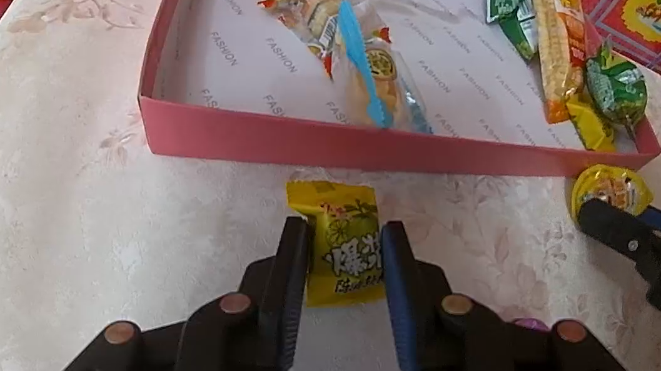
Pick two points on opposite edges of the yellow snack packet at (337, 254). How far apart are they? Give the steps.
Physical size ≈ 4.0 cm
Endpoints: (329, 182), (344, 304)
Size in the image = √((344 − 329)² + (304 − 182)²) = 123 px
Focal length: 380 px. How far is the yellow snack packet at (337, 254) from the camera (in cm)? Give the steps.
Depth = focal length × physical size ÷ size in the image = 380 × 4.0 ÷ 123 = 12.4 cm
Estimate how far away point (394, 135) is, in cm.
12.9
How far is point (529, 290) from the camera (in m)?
0.14
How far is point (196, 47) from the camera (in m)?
0.16
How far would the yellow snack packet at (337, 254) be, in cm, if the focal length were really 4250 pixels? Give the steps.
Depth = focal length × physical size ÷ size in the image = 4250 × 4.0 ÷ 123 = 138.2 cm
